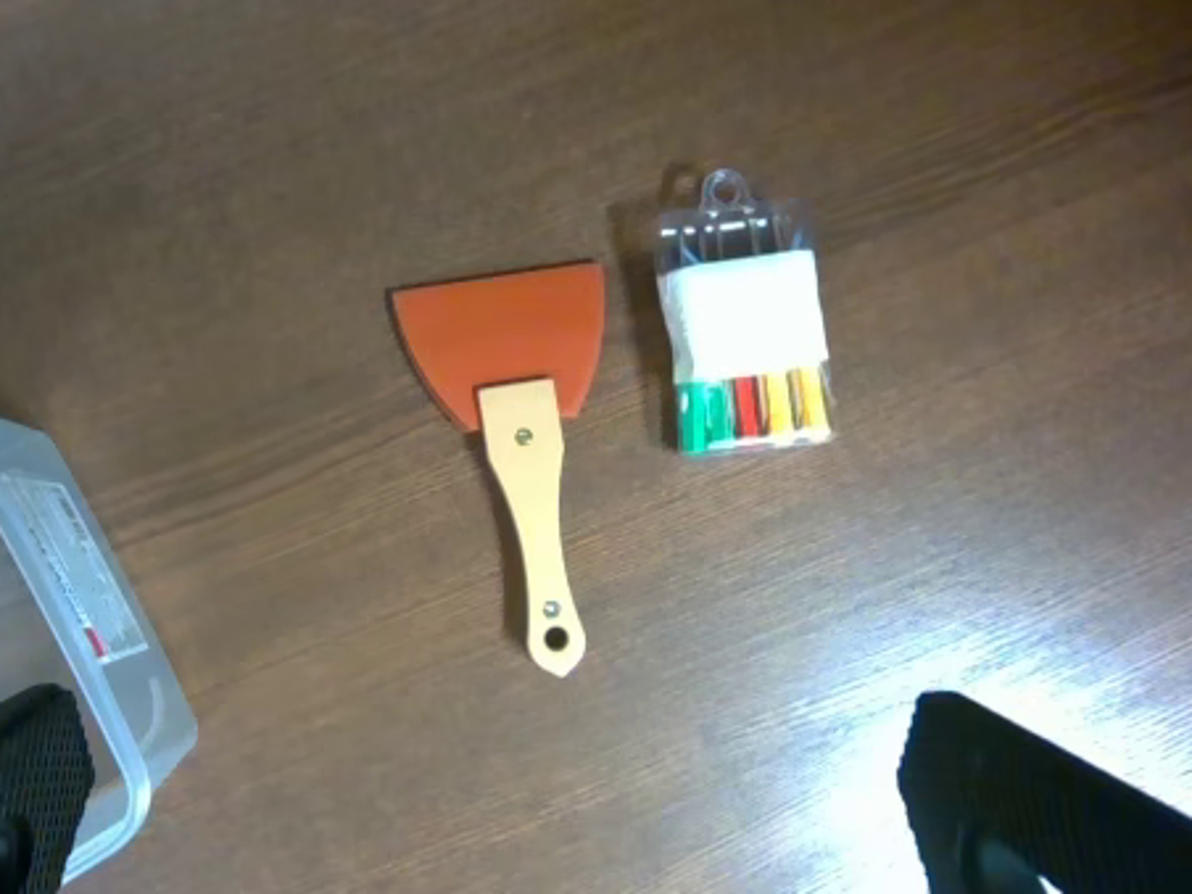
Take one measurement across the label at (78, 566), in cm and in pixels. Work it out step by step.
Physical size ≈ 8.2 cm
Endpoints: (31, 479), (126, 655)
Size in the image = √((126 − 31)² + (655 − 479)²) = 200 px
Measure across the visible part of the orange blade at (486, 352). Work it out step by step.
Physical size ≈ 8.6 cm
Endpoints: (414, 363), (599, 335)
Size in the image = √((599 − 414)² + (363 − 335)²) = 187 px
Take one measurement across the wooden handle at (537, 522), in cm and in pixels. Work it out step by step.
Physical size ≈ 13.0 cm
Endpoints: (514, 383), (563, 677)
Size in the image = √((563 − 514)² + (677 − 383)²) = 298 px
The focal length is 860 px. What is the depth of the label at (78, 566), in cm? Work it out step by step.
Depth = focal length × physical size ÷ size in the image = 860 × 8.2 ÷ 200 = 35.3 cm
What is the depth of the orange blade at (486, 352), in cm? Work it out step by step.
Depth = focal length × physical size ÷ size in the image = 860 × 8.6 ÷ 187 = 39.6 cm
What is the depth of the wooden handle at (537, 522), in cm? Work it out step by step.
Depth = focal length × physical size ÷ size in the image = 860 × 13.0 ÷ 298 = 37.5 cm
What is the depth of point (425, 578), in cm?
38.9
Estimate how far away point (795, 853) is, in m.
0.375
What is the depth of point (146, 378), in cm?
40.1
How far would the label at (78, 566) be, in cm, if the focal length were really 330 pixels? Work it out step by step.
Depth = focal length × physical size ÷ size in the image = 330 × 8.2 ÷ 200 = 13.5 cm
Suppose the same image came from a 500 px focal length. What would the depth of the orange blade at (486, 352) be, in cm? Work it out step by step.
Depth = focal length × physical size ÷ size in the image = 500 × 8.6 ÷ 187 = 23.0 cm
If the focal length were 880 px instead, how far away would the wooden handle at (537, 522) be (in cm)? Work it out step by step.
Depth = focal length × physical size ÷ size in the image = 880 × 13.0 ÷ 298 = 38.4 cm
